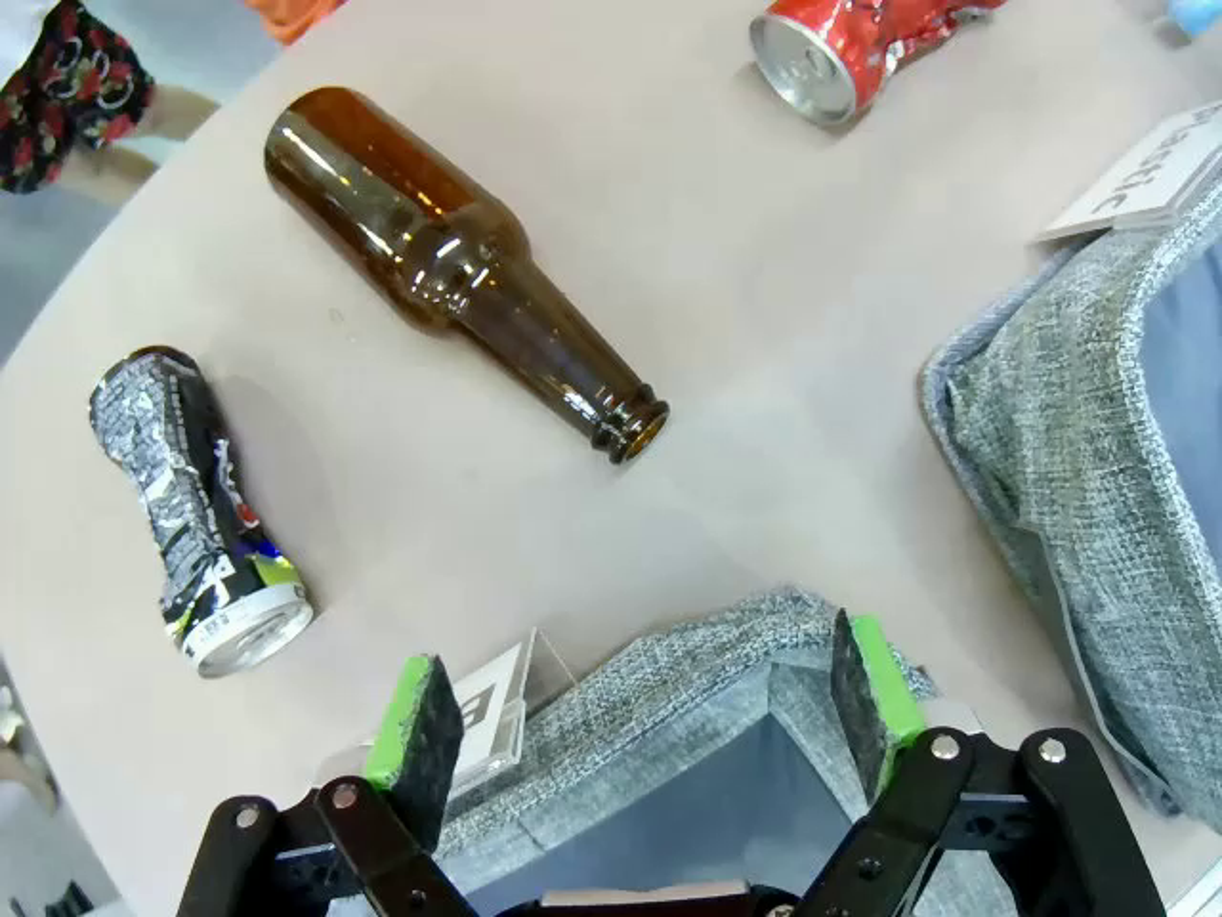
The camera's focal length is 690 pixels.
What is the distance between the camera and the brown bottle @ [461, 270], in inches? It's 8.5 in away.
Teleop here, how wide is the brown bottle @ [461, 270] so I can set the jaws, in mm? 48 mm, roughly.
